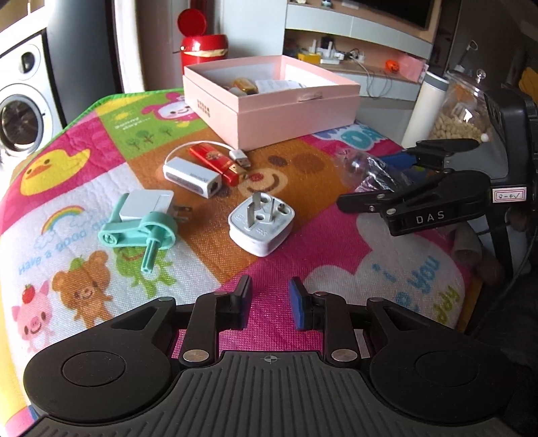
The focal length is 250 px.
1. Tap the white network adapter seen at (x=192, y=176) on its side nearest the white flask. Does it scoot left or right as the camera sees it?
Left
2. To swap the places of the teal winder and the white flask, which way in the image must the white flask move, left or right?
Left
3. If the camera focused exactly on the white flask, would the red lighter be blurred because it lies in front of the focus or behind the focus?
In front of the focus
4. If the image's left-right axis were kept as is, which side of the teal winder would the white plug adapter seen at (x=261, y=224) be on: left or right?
Right
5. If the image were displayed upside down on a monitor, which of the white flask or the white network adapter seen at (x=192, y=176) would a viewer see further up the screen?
The white network adapter
